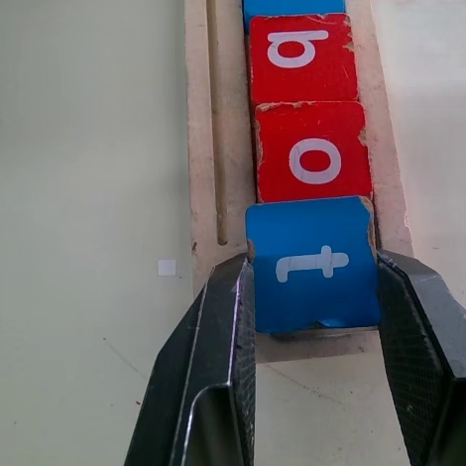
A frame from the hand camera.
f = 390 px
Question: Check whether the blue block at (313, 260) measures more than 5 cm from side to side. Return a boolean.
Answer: False

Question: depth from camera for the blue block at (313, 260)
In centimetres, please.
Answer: 9.4

